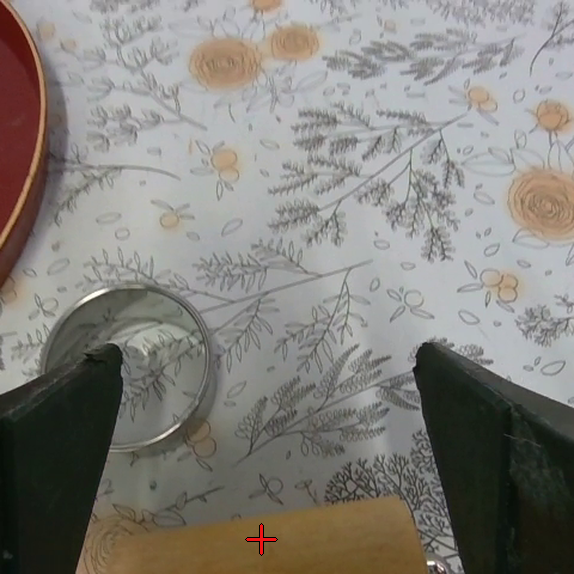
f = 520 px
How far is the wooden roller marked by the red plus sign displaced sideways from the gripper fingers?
Approximately 0.2 centimetres left.
